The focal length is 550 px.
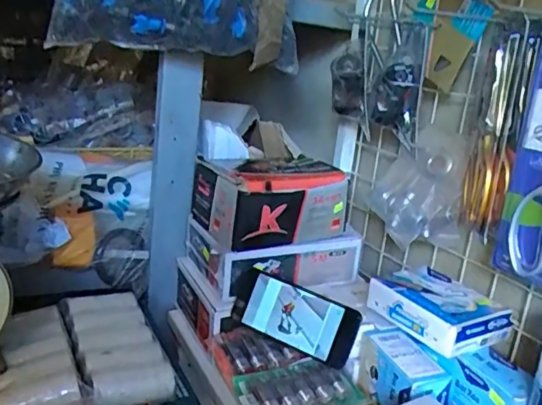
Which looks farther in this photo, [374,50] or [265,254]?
[374,50]

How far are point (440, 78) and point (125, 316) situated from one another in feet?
1.700

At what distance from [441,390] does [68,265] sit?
54.2 centimetres

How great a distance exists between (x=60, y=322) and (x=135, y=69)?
90.4 centimetres

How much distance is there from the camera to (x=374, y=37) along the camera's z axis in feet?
2.870

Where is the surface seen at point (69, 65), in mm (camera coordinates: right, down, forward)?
(-495, -338, 1352)

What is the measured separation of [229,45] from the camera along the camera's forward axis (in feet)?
2.461

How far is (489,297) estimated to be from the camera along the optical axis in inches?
27.19

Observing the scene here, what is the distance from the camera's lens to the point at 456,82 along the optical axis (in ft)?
2.445

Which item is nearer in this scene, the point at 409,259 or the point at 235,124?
the point at 409,259

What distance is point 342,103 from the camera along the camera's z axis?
84.3cm

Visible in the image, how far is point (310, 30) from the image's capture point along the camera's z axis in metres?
0.903

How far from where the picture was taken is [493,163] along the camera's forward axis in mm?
590

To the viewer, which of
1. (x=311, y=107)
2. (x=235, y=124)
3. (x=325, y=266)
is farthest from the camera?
(x=235, y=124)

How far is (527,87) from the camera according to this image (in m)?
0.555

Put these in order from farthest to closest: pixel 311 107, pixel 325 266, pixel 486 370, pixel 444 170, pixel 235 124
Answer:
pixel 235 124, pixel 311 107, pixel 325 266, pixel 444 170, pixel 486 370

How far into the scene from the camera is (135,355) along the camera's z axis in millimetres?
642

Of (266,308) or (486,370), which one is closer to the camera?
(486,370)

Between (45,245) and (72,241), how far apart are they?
37 millimetres

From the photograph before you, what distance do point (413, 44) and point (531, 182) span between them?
266mm

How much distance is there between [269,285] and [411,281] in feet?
0.603

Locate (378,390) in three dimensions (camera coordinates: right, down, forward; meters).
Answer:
(0.127, 0.223, 0.651)

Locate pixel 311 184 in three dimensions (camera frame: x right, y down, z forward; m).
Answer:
(0.056, -0.025, 0.754)
